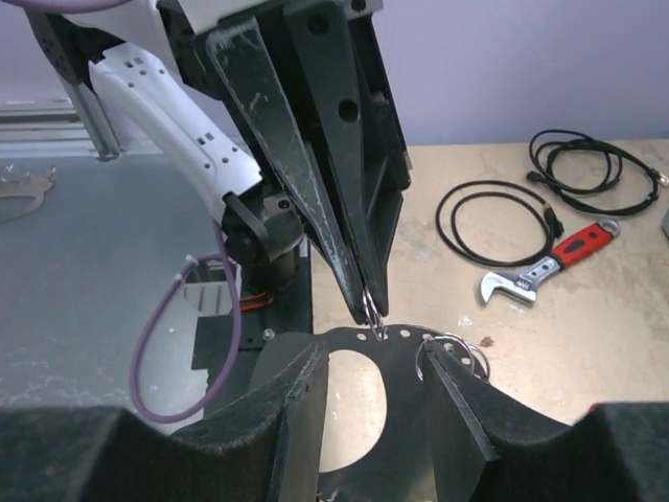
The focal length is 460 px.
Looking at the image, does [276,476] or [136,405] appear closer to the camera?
[276,476]

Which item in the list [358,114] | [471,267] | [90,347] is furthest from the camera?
[471,267]

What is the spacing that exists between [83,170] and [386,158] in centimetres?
64.9

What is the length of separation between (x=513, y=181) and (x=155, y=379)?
1.859 feet

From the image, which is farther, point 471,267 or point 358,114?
point 471,267

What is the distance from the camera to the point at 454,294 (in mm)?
561

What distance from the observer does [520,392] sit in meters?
0.474

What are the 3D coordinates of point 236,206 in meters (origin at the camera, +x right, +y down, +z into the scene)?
(-0.095, -0.044, 0.458)

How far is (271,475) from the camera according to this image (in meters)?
0.072

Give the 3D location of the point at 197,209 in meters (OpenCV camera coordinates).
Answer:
(-0.192, -0.058, 0.663)

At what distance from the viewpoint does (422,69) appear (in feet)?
2.206

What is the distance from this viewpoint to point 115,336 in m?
0.535

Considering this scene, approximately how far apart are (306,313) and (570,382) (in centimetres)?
31.0

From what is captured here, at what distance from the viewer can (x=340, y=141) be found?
18.3 centimetres

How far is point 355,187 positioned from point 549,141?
2.282 feet

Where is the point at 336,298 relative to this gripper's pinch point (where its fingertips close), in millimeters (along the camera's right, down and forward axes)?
(-10, 21, 418)

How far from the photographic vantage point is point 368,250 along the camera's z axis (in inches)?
7.14

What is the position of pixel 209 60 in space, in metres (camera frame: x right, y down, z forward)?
(-0.049, -0.076, 0.186)

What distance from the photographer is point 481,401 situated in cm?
8.6

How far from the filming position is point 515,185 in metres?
0.685

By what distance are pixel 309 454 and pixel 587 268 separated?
23.05 inches

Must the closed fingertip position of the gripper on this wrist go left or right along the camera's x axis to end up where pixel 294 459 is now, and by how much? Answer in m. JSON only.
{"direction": "left", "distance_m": 0.021}

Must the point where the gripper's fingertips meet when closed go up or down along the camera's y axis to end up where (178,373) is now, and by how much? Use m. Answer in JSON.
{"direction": "down", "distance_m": 0.094}

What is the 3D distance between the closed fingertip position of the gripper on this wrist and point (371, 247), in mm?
55

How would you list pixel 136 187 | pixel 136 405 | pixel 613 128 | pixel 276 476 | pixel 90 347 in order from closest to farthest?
pixel 276 476, pixel 136 405, pixel 90 347, pixel 136 187, pixel 613 128

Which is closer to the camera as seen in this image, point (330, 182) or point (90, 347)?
point (330, 182)

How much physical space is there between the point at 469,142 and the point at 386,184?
0.601 meters
